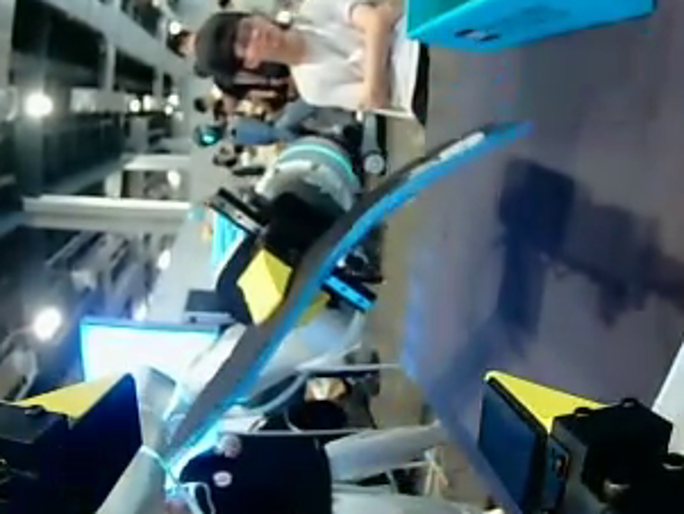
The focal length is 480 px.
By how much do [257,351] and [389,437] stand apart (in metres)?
2.011

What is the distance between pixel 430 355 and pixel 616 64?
25.56 inches

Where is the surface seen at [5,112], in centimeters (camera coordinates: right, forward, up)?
(-432.6, 484.8, 176.2)

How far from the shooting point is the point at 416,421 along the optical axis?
9.555 ft

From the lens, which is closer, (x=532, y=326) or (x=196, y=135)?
(x=532, y=326)

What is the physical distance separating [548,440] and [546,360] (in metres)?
0.525

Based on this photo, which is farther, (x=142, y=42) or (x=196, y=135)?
(x=142, y=42)

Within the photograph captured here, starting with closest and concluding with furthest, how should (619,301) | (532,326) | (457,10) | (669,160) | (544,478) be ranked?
(544,478), (669,160), (619,301), (457,10), (532,326)

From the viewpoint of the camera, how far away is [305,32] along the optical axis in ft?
5.292

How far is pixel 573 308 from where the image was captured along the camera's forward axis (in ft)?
1.664

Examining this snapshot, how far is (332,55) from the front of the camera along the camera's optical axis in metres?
1.649

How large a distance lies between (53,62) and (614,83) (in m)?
7.302

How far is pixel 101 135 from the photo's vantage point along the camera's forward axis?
6.704m

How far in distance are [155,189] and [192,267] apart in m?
1.841

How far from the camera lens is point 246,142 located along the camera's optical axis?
3507 mm

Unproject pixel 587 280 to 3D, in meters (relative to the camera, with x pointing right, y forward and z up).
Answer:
(0.274, 0.486, -0.032)

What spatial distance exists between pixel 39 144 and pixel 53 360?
3051 mm

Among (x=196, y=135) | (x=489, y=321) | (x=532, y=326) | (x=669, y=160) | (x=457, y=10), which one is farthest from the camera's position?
(x=196, y=135)

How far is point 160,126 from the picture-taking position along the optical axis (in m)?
6.982

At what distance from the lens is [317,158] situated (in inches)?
18.64

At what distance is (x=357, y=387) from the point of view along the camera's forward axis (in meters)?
3.853

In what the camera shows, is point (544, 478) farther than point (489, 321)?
No

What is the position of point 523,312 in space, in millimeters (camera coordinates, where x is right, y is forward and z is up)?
(245, 613, -79)
